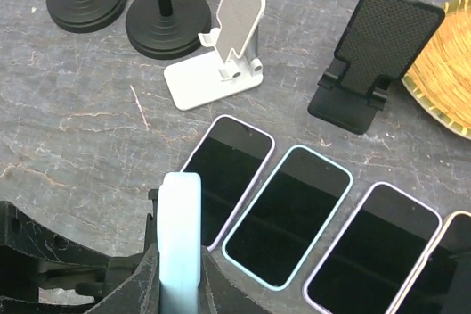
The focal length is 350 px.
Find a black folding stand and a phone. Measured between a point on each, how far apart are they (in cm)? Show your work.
Black folding stand: at (392, 27), depth: about 30.1 cm
Phone: at (274, 235), depth: about 35.2 cm
Difference in the image plane: about 20.6 cm
Depth difference = 35.2 - 30.1 = 5.1 cm
Distance = sqrt(difference in the image plane^2 + depth difference^2) = sqrt(20.6^2 + 5.1^2) = 21.2 cm
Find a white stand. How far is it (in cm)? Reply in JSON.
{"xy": [199, 80], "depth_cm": 41.8}
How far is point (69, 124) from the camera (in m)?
0.43
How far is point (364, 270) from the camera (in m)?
0.33
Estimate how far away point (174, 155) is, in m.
0.40
